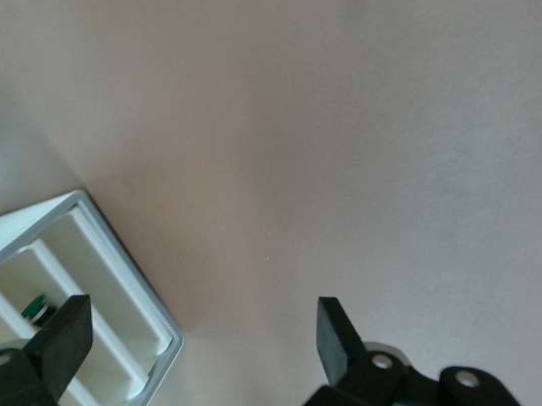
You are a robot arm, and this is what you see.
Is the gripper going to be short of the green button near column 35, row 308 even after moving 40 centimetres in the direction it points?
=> no
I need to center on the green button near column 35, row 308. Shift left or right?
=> Looks like left.
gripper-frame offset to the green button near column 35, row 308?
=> It's 24.8 centimetres to the left, 14.8 centimetres down and 32.9 centimetres forward in the gripper's frame.
